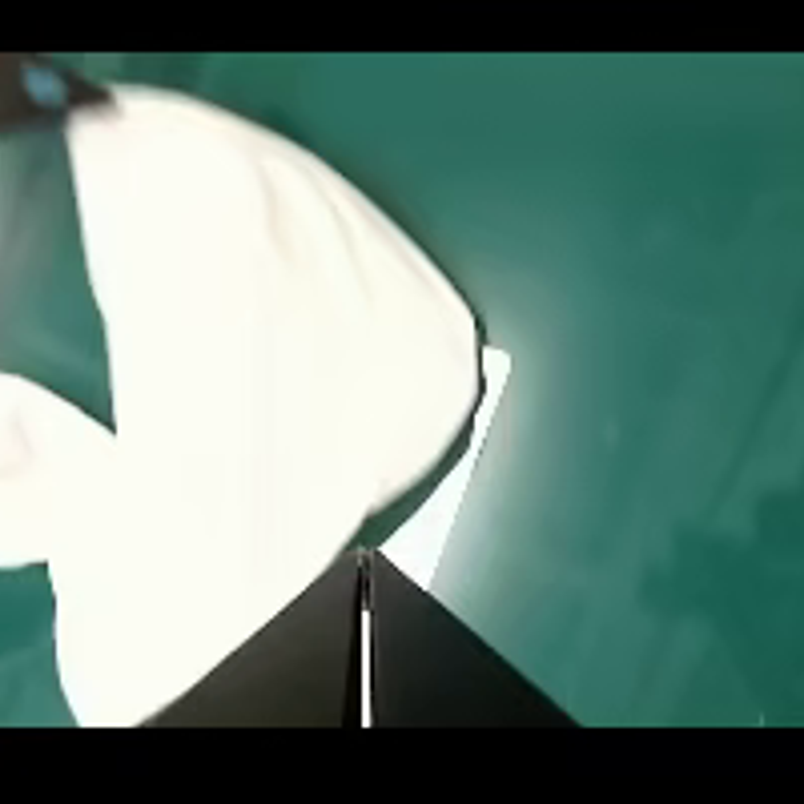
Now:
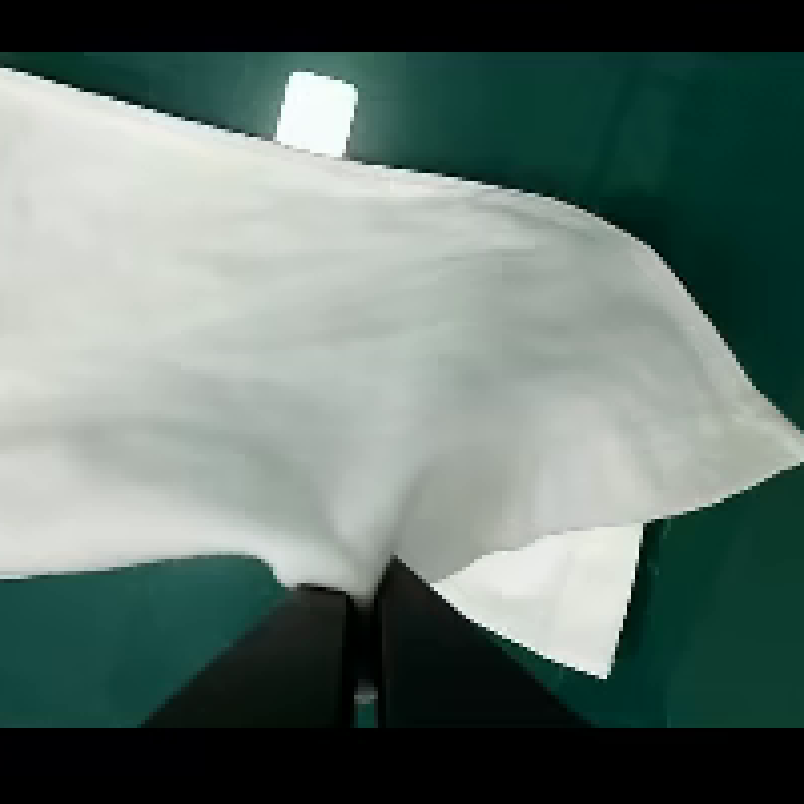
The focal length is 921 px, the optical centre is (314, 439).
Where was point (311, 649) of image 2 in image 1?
on the gripper
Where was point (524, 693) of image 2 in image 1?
on the gripper
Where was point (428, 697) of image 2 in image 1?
on the gripper
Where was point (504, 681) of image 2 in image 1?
on the gripper
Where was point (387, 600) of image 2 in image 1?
on the gripper
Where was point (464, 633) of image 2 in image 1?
on the gripper
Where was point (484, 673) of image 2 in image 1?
on the gripper
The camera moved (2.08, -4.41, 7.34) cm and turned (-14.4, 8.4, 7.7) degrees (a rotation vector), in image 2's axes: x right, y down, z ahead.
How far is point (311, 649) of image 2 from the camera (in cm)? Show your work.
Match in image 1: it moves with the camera, so can't triangulate
Depth ≈ 12.4 cm
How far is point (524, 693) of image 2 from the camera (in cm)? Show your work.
Match in image 1: it moves with the camera, so can't triangulate
Depth ≈ 11.4 cm
